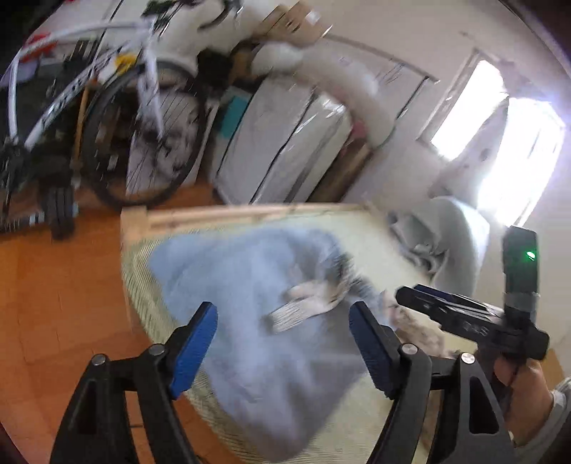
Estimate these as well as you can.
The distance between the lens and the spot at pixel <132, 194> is 86.4 cm.
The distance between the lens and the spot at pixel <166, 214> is 33.7 cm.
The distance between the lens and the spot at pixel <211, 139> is 113.1 cm.
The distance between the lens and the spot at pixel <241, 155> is 94.3 cm.
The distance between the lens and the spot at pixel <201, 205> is 106.6 cm.
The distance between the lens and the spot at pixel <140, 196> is 88.1 cm.
